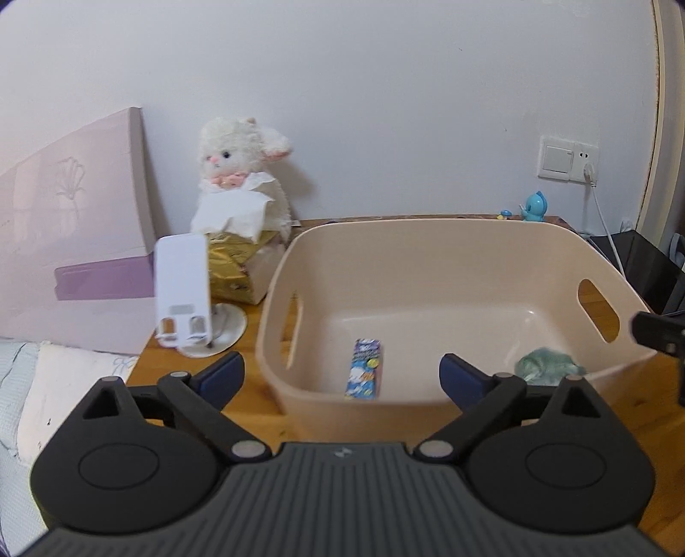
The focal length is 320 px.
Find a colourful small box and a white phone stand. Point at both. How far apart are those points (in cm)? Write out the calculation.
Colourful small box: at (365, 373), depth ≈ 27.3 cm
White phone stand: at (184, 291), depth ≈ 30.6 cm
Gap in the image plane ≈ 19.8 cm
Depth gap = 30.6 - 27.3 = 3.3 cm
Distance = √(gap in the image plane² + depth gap²) = √(19.8² + 3.3²) = 20.1 cm
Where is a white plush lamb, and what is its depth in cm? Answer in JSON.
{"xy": [240, 184], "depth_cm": 45.6}
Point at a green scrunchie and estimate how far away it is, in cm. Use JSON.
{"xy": [546, 371], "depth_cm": 23.3}
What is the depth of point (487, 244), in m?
0.31
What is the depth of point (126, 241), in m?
0.53
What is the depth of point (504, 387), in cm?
8.6
